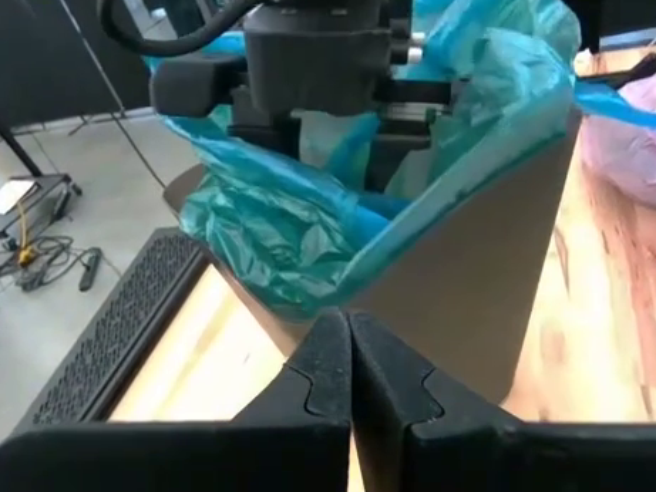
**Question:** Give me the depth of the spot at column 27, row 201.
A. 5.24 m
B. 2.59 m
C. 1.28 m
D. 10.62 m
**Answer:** B.

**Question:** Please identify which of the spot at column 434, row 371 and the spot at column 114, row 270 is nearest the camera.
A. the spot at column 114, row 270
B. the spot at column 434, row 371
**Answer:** B.

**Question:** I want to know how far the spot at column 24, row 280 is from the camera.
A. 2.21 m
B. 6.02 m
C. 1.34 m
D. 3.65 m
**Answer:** A.

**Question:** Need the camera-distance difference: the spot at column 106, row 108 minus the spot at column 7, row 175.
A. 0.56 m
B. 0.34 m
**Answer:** A.

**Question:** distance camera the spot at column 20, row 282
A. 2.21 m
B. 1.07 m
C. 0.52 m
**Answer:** A.

